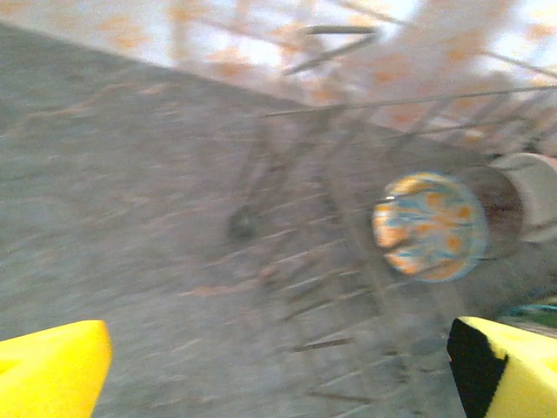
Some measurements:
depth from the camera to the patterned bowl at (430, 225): 404 millimetres.
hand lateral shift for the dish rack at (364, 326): 101 millimetres right.
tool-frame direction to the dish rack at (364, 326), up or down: Down.
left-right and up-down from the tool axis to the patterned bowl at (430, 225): 179 millimetres right, 121 millimetres down.
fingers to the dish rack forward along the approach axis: 234 millimetres.
